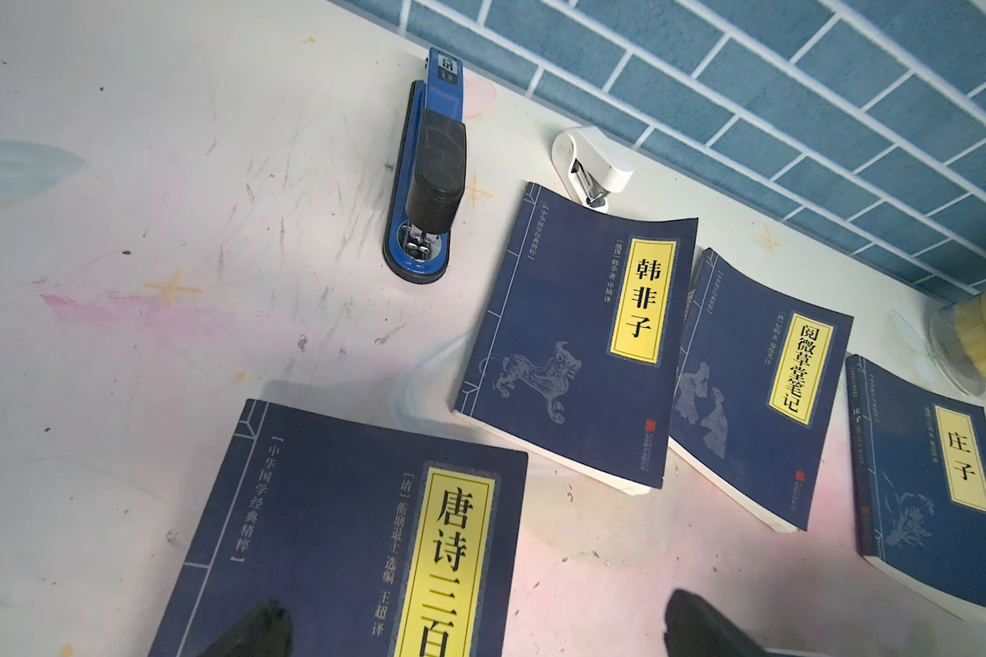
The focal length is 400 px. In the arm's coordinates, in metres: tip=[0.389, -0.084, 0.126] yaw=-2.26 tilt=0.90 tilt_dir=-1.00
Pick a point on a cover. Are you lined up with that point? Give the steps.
Cover: pixel (570, 372)
Going straight down, the gripper lands at: (404, 577)
Error right in the image ≈ 0.102 m
Error up in the image ≈ 0.106 m
Image right, in the arm's axes = (cos(yaw), sin(yaw)) = (cos(-2.26), sin(-2.26)) = (-0.636, -0.772)
Image up, in the arm's axes = (-sin(yaw), cos(yaw)) = (0.772, -0.636)
Move = error right × image right + error up × image up = 0.102 × (-0.636, -0.772) + 0.106 × (0.772, -0.636) = (0.017, -0.146) m
New position = tip + move = (0.389, -0.084) + (0.017, -0.146) = (0.406, -0.230) m
Length of the move = √(0.017² + (-0.146)²) = 0.147 m
Lined up (within 0.02 m)? 0.147 ≥ 0.02, so no
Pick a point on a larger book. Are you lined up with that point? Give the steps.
Larger book: pixel (357, 523)
Going straight down, the gripper lands at: (404, 577)
Error right in the image ≈ -0.020 m
Error up in the image ≈ 0.020 m
Image right, in the arm's axes = (cos(yaw), sin(yaw)) = (cos(-2.26), sin(-2.26)) = (-0.636, -0.772)
Image up, in the arm's axes = (-sin(yaw), cos(yaw)) = (0.772, -0.636)
Move = error right × image right + error up × image up = -0.020 × (-0.636, -0.772) + 0.020 × (0.772, -0.636) = (0.028, 0.003) m
New position = tip + move = (0.389, -0.084) + (0.028, 0.003) = (0.417, -0.081) m
Length of the move = √(0.028² + 0.003²) = 0.028 m
Lined up (within 0.02 m)? 0.028 ≥ 0.02, so no
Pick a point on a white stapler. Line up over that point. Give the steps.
White stapler: pixel (590, 161)
Going straight down, the gripper lands at: (404, 577)
Error right in the image ≈ 0.119 m
Error up in the image ≈ 0.258 m
Image right, in the arm's axes = (cos(yaw), sin(yaw)) = (cos(-2.26), sin(-2.26)) = (-0.636, -0.772)
Image up, in the arm's axes = (-sin(yaw), cos(yaw)) = (0.772, -0.636)
Move = error right × image right + error up × image up = 0.119 × (-0.636, -0.772) + 0.258 × (0.772, -0.636) = (0.123, -0.256) m
New position = tip + move = (0.389, -0.084) + (0.123, -0.256) = (0.512, -0.340) m
Length of the move = √(0.123² + (-0.256)²) = 0.284 m
Lined up already (within 0.02 m)? 0.284 ≥ 0.02, so no
